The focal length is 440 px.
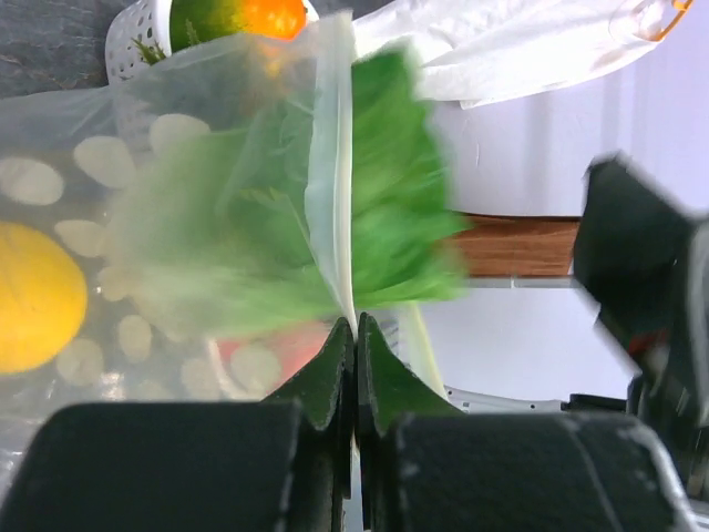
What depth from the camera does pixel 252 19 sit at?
31.5 cm

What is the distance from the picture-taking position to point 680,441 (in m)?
0.244

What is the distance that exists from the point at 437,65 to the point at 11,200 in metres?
0.649

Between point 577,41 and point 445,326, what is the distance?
0.569 metres

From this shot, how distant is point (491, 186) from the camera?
2.811 feet

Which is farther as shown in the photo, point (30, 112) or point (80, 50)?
point (80, 50)

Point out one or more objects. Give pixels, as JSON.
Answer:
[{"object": "whitish zipper", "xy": [331, 188]}]

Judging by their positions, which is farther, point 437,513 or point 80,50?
point 80,50

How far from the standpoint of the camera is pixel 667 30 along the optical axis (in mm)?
661

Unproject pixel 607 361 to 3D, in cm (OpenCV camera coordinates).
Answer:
(46.0, 17.5, 80.2)

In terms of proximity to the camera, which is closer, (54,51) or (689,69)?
(54,51)

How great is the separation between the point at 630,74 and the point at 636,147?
0.127 m

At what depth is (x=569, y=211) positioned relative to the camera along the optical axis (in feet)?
2.638

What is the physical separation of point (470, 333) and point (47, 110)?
80.4 centimetres

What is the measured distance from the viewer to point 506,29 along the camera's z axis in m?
0.646

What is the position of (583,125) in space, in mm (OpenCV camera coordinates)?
(408, -261, 790)

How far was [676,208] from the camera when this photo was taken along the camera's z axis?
21.3 centimetres

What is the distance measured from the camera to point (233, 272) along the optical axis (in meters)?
0.205
